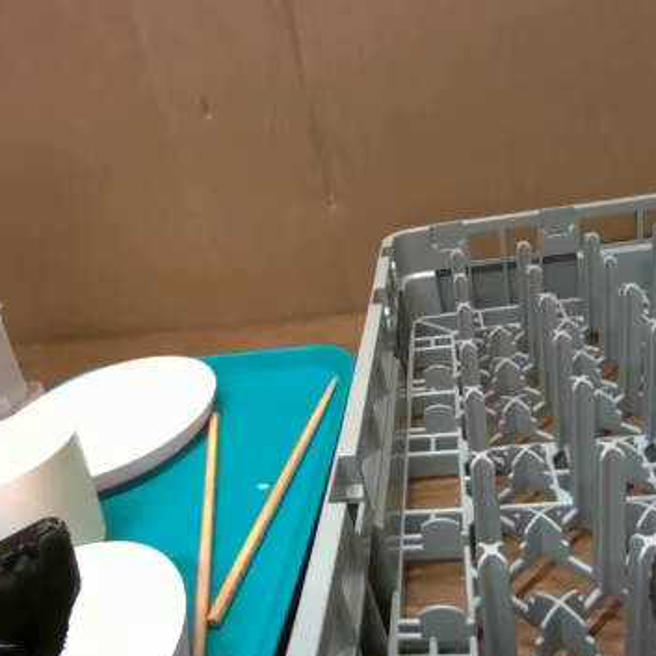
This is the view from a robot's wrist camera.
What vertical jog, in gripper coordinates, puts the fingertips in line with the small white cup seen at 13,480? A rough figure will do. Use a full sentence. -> In the tool frame, the vertical correction needed to align with the small white cup seen at 13,480 is 13cm down.
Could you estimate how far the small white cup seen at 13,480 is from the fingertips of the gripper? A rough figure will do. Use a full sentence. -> The small white cup seen at 13,480 sits 29cm from the gripper's fingertips.
